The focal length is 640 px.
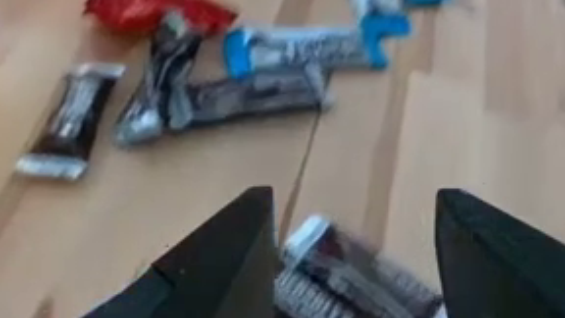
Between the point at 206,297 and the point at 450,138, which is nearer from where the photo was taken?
the point at 206,297

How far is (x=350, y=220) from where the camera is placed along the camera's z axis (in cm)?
30.0

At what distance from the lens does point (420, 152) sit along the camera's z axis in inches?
12.99

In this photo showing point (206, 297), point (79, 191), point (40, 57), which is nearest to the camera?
point (206, 297)

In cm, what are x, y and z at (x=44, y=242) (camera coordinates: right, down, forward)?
(-10.2, 3.5, 28.0)

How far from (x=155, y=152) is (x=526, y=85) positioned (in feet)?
0.71

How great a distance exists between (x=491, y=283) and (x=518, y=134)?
0.28 m

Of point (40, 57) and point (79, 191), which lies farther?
point (40, 57)

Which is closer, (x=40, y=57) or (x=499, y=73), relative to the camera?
(x=40, y=57)

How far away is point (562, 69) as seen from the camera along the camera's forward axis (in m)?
0.38

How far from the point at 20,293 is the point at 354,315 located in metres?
0.14

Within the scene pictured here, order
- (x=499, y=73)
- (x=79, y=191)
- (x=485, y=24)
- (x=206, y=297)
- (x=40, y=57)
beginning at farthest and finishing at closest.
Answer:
(x=485, y=24) > (x=499, y=73) > (x=40, y=57) > (x=79, y=191) > (x=206, y=297)

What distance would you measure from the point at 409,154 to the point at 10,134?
0.655 ft

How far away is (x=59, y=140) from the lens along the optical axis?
0.996 ft

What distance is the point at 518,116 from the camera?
13.87 inches

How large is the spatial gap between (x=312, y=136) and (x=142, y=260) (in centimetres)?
10.8

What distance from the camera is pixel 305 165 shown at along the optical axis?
318mm

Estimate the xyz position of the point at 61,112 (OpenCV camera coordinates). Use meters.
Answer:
(-0.108, -0.023, 0.312)

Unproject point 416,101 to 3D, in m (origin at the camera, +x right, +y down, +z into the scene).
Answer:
(0.075, -0.033, 0.354)

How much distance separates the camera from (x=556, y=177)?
1.068 feet

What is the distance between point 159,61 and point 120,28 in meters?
0.05

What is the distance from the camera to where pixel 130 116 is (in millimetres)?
314

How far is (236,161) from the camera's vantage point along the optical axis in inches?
12.43
